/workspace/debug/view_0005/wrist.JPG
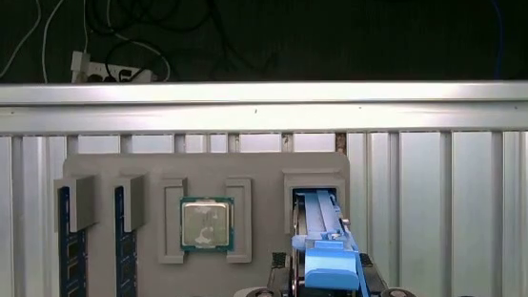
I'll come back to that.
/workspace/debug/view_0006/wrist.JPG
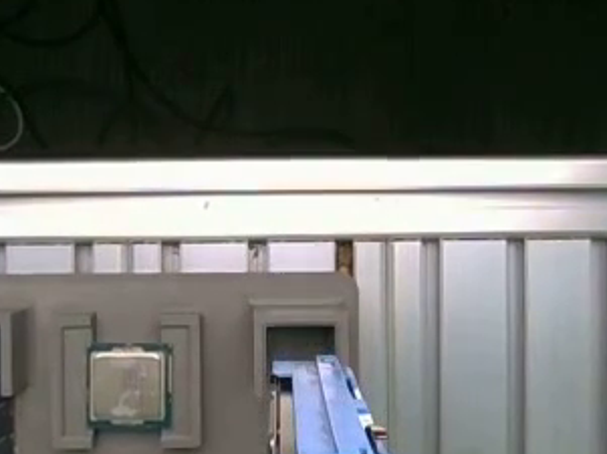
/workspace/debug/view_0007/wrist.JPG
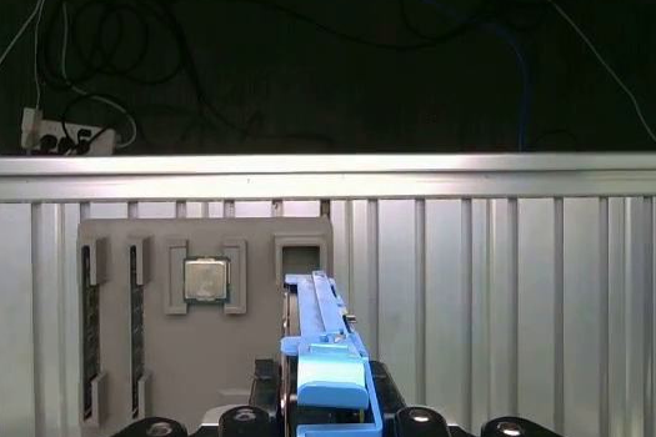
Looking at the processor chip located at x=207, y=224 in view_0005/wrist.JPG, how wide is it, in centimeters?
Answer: The width of the processor chip located at x=207, y=224 in view_0005/wrist.JPG is 3.6 cm.
